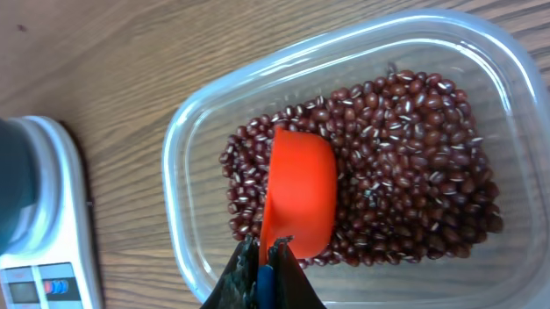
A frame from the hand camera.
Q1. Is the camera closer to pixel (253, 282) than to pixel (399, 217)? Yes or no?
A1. yes

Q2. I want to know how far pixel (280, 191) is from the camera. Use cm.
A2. around 11.7 cm

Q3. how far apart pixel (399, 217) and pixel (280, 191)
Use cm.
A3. around 6.6 cm

